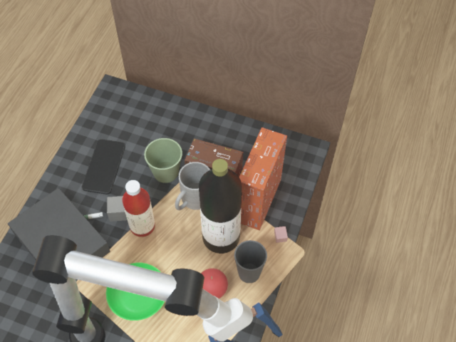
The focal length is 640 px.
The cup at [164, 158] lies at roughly 1.58 m from the camera.
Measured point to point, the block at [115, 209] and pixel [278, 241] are 0.39 m apart.
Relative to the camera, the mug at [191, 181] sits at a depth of 1.55 m.
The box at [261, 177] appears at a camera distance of 1.35 m.
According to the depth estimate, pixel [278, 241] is 1.47 m from the camera.
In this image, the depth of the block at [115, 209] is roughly 1.48 m.
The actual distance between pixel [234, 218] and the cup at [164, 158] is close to 0.32 m.
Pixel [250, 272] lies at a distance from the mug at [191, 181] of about 0.31 m.
